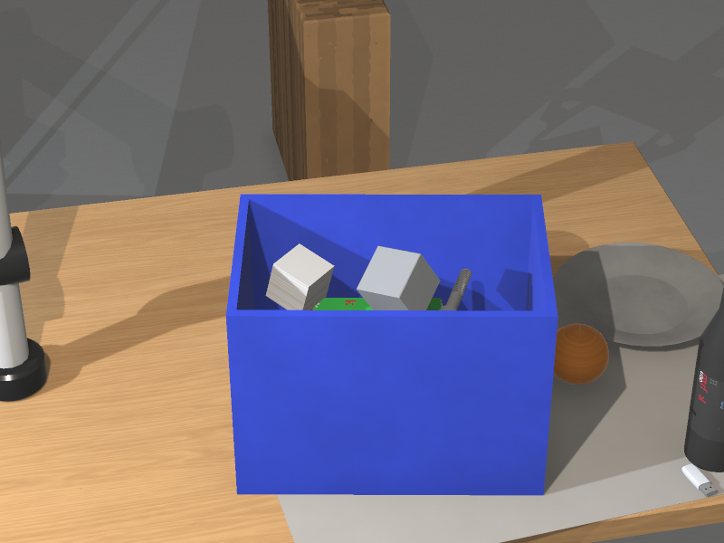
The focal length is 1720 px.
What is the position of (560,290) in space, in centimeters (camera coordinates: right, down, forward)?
(22.2, 2.1, 192.9)

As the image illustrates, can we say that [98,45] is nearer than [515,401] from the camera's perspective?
No

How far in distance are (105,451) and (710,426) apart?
603 mm

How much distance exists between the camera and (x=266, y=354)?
1.585 metres

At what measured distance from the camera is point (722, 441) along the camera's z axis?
1.688m

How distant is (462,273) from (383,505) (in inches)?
9.53

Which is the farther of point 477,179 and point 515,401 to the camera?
point 477,179

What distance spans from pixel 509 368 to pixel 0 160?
0.522m

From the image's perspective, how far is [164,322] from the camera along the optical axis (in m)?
1.912

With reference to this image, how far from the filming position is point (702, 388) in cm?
166.6

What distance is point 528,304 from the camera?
176.3 centimetres

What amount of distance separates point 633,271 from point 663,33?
7.447 ft

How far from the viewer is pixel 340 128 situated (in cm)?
328.1

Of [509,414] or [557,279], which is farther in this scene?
[557,279]

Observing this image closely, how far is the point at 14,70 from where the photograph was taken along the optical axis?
13.117ft

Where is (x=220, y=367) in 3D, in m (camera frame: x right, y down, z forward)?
(-0.152, 0.103, 1.848)

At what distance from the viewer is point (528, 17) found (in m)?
4.201
